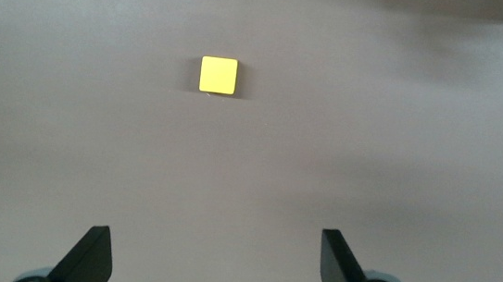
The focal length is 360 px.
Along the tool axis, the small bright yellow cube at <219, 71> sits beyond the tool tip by 14.2 in.
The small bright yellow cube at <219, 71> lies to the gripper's left.
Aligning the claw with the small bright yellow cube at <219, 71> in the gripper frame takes 0.8 in to the left and 2.8 in up.
